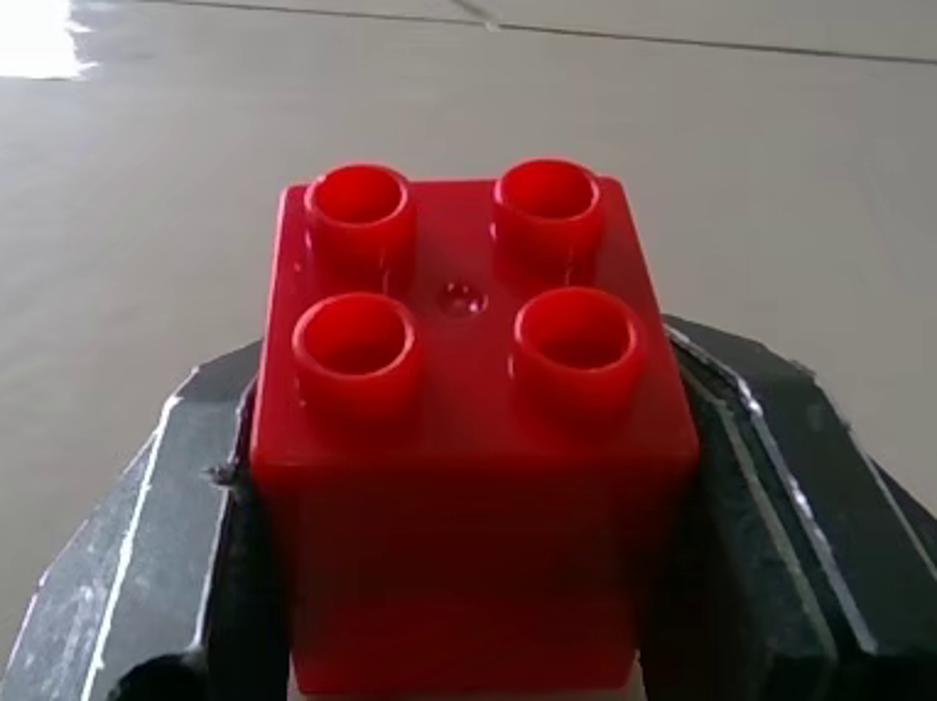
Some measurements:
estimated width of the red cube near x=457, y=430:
31 mm
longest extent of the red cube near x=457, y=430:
45 mm
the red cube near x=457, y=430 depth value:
67 mm
